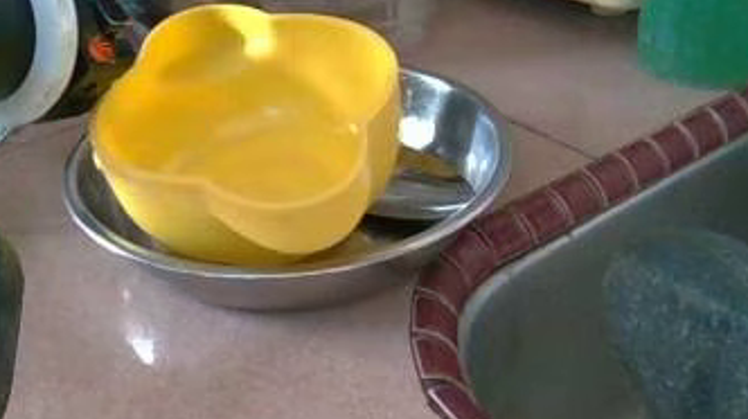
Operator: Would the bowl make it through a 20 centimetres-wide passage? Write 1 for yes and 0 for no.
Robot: 1
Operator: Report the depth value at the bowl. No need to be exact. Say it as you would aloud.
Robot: Thirty-five centimetres
